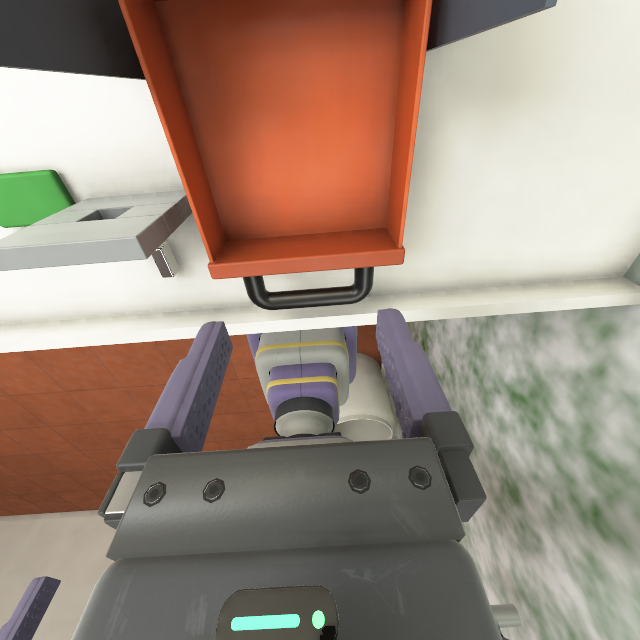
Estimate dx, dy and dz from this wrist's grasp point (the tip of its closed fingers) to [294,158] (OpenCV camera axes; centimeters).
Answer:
(-1.0, -11.8, 6.7)

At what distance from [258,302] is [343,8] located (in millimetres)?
186

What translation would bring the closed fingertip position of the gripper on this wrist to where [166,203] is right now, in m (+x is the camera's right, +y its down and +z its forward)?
(-0.104, -0.089, 0.073)

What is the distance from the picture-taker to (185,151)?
170 millimetres

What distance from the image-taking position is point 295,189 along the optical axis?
21.0cm

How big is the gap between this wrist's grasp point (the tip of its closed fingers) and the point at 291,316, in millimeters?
159

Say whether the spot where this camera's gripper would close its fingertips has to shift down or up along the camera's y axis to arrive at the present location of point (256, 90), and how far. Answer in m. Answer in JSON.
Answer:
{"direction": "up", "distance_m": 0.147}

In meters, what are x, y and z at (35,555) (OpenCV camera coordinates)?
(-2.454, 2.031, 2.399)

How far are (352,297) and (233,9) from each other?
0.609ft

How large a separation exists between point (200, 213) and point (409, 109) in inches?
5.58

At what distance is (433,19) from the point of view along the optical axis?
0.464ft

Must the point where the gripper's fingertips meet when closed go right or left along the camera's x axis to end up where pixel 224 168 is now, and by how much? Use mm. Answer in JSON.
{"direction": "left", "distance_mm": 60}

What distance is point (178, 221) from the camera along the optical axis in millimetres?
202

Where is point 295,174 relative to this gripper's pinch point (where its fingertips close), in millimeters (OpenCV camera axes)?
(-10, -110, 73)

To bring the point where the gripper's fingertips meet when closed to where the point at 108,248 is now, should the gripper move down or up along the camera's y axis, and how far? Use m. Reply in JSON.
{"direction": "up", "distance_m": 0.044}

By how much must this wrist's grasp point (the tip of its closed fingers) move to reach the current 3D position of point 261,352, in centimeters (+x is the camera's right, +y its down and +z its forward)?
(-11.5, 6.4, 45.5)

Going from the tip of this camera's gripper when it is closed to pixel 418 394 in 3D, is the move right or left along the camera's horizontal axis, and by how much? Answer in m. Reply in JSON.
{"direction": "right", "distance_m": 0.039}

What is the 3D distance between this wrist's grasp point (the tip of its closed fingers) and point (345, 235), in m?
0.122

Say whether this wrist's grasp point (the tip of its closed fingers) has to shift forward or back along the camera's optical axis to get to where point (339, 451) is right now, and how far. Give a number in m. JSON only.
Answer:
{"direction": "back", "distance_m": 0.065}

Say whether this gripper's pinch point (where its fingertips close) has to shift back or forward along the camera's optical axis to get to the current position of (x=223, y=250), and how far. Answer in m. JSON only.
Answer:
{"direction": "forward", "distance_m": 0.088}
